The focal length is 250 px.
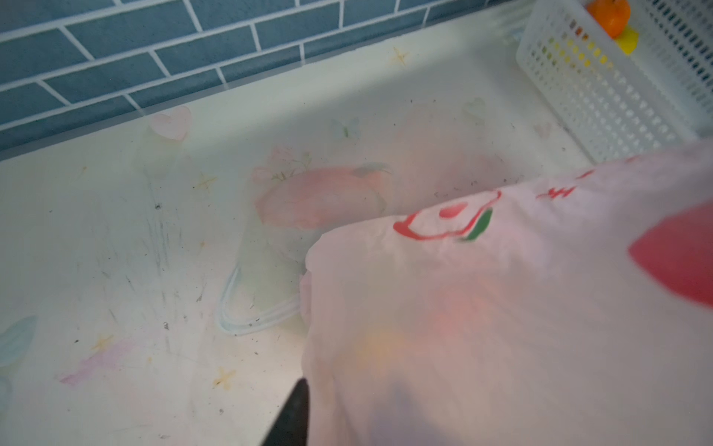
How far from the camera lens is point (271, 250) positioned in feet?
0.988

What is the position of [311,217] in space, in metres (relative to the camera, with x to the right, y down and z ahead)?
(-0.046, -0.028, 0.315)

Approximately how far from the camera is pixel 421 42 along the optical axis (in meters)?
0.393

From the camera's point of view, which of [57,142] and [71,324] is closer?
[71,324]

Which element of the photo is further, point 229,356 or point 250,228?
point 250,228

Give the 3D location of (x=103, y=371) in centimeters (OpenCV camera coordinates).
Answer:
(-25.5, 12.6, 26.0)

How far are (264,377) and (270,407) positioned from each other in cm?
2.9

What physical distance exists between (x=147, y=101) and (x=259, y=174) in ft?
0.609

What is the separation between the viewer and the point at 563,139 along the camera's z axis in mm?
375

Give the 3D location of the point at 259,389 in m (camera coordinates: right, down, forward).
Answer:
(-0.094, 0.148, 0.269)

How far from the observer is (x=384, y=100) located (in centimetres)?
36.4

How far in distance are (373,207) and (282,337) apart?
18.1 centimetres

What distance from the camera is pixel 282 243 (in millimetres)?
304

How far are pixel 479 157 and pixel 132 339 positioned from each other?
47.8 cm

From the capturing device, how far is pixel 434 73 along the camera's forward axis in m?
0.382

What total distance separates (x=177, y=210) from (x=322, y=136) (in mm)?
201

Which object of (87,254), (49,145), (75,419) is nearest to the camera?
(75,419)

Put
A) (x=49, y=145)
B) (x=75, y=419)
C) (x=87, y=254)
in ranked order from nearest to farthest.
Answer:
1. (x=75, y=419)
2. (x=87, y=254)
3. (x=49, y=145)

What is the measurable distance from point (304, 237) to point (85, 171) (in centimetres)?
27.8

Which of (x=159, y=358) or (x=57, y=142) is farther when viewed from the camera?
(x=57, y=142)

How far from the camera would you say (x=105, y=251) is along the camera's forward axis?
286 mm

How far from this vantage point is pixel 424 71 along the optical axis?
0.381m

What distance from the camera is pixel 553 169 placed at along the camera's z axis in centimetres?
36.2
